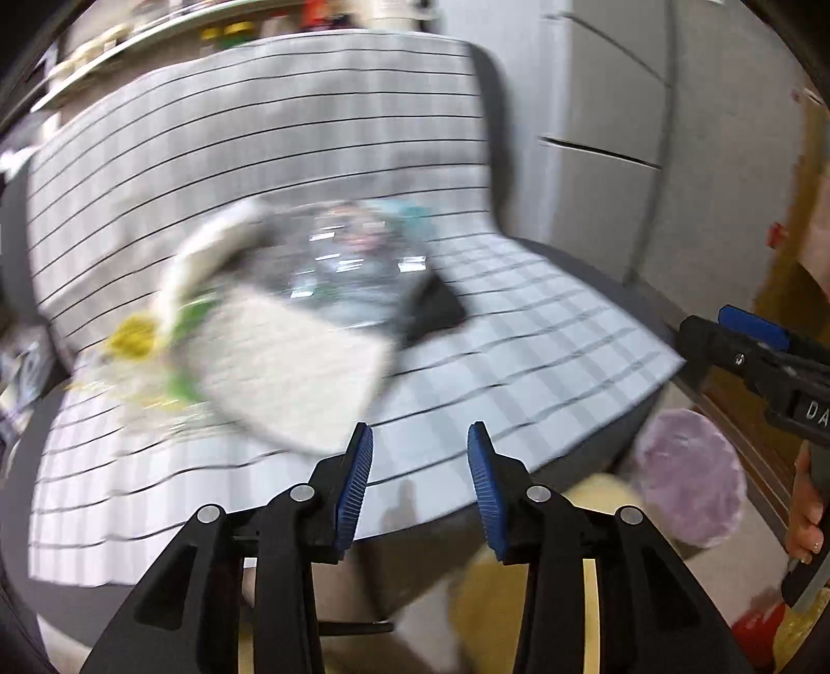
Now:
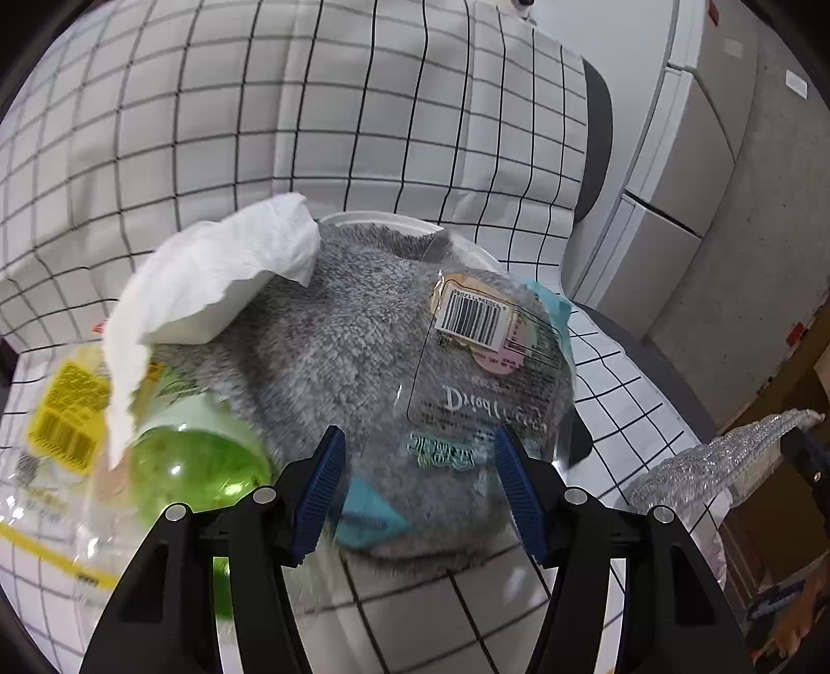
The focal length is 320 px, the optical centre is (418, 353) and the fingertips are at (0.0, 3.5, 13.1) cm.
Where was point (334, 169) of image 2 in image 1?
[281, 182]
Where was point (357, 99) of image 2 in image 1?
[283, 135]
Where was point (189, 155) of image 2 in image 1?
[191, 192]
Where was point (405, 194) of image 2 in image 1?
[337, 185]
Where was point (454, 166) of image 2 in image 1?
[367, 158]
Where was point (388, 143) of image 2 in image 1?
[314, 156]
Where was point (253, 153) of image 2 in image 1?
[227, 184]
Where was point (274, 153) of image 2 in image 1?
[239, 181]
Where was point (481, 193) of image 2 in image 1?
[396, 170]
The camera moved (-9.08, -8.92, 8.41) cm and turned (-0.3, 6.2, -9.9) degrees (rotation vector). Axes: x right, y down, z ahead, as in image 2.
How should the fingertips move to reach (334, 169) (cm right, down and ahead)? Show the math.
Match in image 1: (281, 182)
Lens distortion: too large to triangulate
Depth by eye ≈ 21.6 cm
Right of the camera ≈ -6.6 cm
Down from the camera ≈ -14.5 cm
Offset = (right, down, depth) - fingertips = (-6.6, -14.5, 21.6) - (0.0, 3.5, 13.1) = (-6.6, -18.0, 8.5) cm
Is that point where the fingertips would close? no
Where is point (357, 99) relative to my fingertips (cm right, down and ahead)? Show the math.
Match in image 1: (283, 135)
Lens distortion: too large to triangulate
Depth by eye ≈ 18.3 cm
Right of the camera ≈ -4.6 cm
Down from the camera ≈ -19.2 cm
Offset = (right, down, depth) - fingertips = (-4.6, -19.2, 18.3) - (0.0, 3.5, 13.1) = (-4.6, -22.7, 5.2) cm
Is that point where the fingertips would close? no
